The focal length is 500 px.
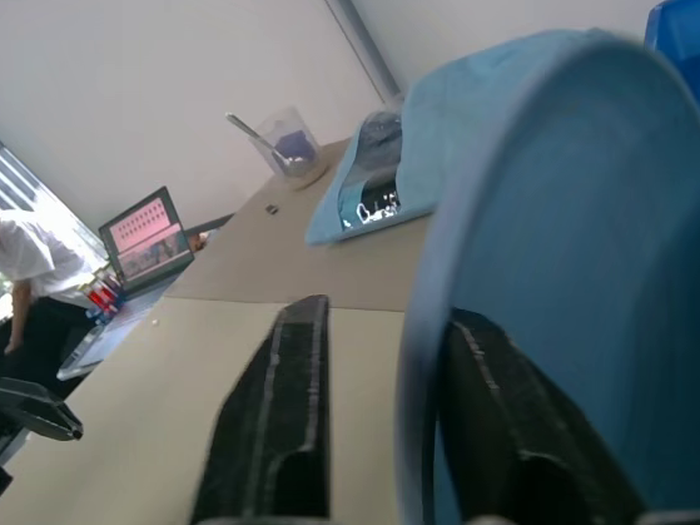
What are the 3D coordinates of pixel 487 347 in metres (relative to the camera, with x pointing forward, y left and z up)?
(0.074, -0.020, -0.013)

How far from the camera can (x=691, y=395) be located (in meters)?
0.164

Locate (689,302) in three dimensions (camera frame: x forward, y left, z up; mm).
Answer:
(166, -113, -13)

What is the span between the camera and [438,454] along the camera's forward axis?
8.6 cm

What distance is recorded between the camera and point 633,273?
0.509 feet

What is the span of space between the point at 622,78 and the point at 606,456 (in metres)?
0.106

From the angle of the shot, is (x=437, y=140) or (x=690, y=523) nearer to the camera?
(x=690, y=523)

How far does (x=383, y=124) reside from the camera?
64.2 centimetres

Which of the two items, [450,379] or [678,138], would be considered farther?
[678,138]

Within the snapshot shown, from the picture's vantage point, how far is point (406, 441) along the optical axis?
8.3cm

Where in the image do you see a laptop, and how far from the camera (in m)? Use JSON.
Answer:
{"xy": [145, 231], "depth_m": 1.267}

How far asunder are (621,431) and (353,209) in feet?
1.383

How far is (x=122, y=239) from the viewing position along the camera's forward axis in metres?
1.321

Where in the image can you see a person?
(5, 261)

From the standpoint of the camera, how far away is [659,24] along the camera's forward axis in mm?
447

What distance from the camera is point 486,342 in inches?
2.96

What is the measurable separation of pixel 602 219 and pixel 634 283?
1.09 inches

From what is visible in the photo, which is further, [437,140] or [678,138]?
[437,140]

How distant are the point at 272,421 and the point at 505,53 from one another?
576 mm
